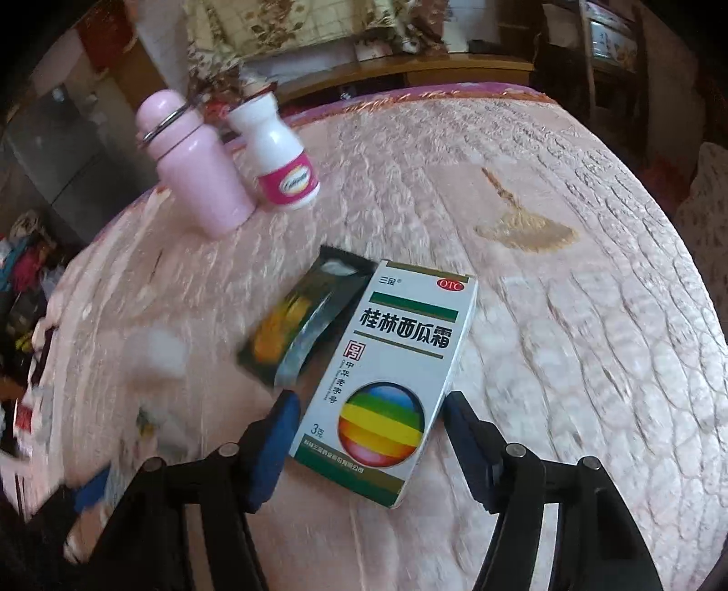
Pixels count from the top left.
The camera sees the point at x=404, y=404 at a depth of 4.1 inches.
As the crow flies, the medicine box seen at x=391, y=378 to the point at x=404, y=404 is 0.5 inches.
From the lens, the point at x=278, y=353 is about 5.4 inches away.
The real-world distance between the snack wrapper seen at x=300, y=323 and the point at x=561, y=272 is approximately 6.1 inches.
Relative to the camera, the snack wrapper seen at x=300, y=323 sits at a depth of 5.5 inches.
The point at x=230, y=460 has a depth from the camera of 2.7 inches.
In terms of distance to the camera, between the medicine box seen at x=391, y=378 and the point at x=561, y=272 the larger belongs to the point at x=561, y=272.
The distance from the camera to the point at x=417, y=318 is 4.5 inches.
